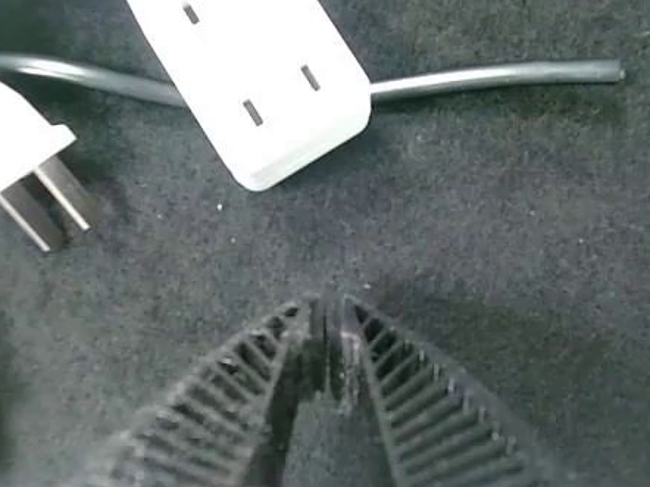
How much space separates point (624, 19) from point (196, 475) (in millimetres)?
116

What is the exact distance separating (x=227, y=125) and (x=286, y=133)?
1.0 centimetres

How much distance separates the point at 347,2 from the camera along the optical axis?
13.8cm

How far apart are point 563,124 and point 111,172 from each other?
3.69 inches

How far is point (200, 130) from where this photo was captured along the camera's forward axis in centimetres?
14.1

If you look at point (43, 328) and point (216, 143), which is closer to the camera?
point (216, 143)

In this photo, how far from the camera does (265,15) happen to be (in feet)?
0.38

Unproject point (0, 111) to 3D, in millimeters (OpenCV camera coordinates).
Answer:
(-59, -24, 126)

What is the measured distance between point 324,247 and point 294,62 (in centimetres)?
3.9

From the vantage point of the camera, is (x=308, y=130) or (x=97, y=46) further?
(x=97, y=46)

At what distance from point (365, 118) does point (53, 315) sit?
0.251ft

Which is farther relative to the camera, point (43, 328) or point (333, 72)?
point (43, 328)

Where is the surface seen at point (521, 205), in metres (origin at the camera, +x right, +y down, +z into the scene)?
(0.040, -0.008, 0.132)

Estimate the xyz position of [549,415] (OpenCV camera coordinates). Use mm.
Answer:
(44, 34, 131)

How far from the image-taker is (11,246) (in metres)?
0.14

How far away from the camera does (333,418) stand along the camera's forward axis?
0.443 ft

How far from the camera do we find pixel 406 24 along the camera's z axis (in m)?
0.14

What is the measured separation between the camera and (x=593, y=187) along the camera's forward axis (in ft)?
0.43

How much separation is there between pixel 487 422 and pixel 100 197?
0.09 metres

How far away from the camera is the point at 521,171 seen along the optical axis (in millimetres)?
133

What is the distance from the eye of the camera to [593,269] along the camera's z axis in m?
0.13
